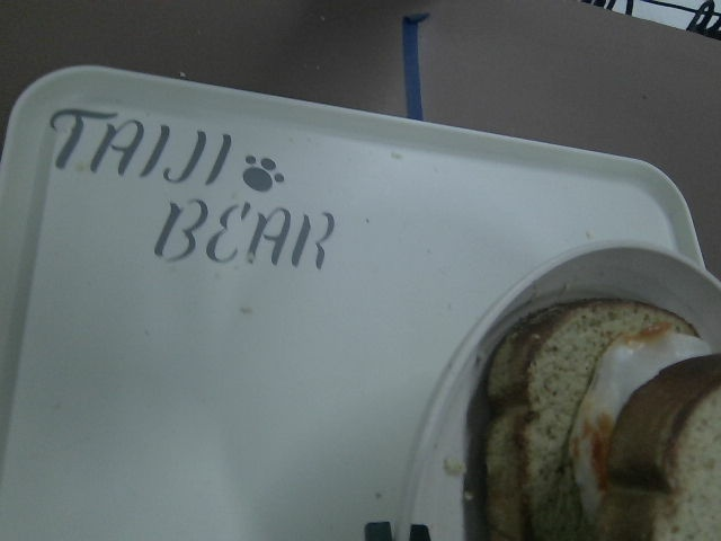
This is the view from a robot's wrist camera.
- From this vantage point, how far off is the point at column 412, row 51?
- 32.3 centimetres
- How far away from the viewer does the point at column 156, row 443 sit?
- 20.9 centimetres
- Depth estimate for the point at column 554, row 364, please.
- 17.2 centimetres
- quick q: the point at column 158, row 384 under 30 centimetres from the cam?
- Yes
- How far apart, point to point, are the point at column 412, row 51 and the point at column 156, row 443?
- 26.1 centimetres
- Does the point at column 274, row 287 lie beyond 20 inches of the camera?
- No
